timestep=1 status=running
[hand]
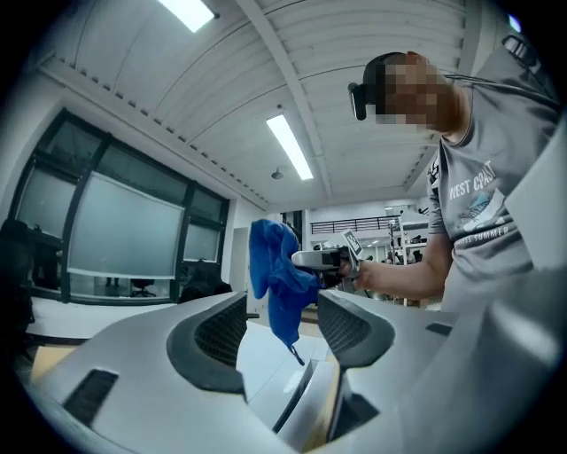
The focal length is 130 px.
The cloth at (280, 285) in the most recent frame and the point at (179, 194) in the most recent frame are 2.89 meters apart.
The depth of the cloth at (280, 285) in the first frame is 0.18 meters.
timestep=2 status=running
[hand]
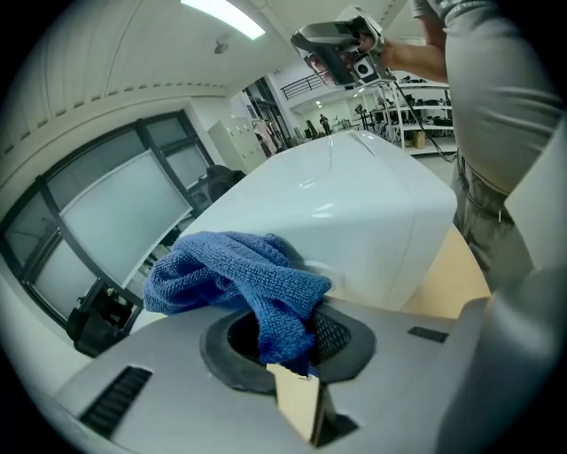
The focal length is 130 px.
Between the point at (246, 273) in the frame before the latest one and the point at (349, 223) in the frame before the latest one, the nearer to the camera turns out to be the point at (246, 273) in the frame before the latest one.
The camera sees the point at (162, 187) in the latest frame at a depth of 1.70 meters.
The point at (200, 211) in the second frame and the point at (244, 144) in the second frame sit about 1.58 meters from each other.
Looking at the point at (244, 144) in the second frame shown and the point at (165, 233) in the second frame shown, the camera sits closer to the point at (165, 233) in the second frame shown.
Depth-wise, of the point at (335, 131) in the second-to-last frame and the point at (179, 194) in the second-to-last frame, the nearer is the point at (335, 131) in the second-to-last frame.
